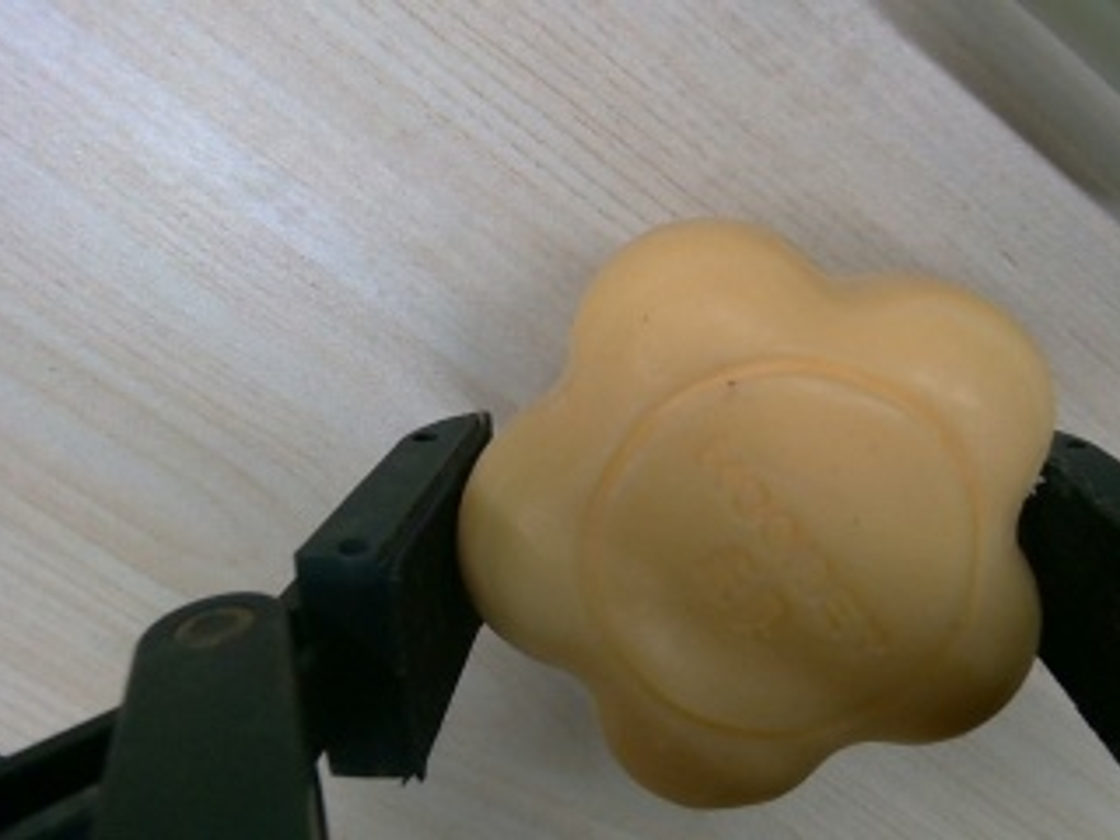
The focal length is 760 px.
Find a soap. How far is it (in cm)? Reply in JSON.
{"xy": [740, 505], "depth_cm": 7.0}
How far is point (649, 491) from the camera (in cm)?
7.1
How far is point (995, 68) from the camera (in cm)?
10.7
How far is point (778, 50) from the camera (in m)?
0.11
